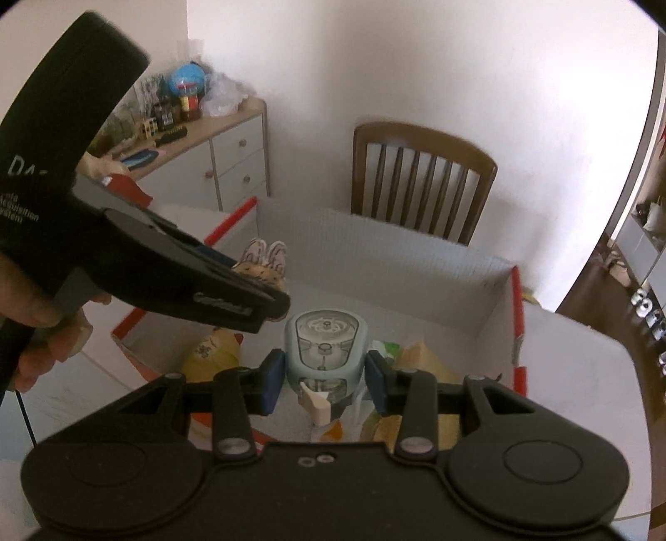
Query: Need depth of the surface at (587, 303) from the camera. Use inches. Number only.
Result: 56.5
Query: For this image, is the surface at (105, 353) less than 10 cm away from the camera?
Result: No
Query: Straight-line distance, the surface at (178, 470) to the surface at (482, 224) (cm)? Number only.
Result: 110.6
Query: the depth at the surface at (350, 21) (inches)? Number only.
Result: 26.4
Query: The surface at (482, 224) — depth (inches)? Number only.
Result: 38.0
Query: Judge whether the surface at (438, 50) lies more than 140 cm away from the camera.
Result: No
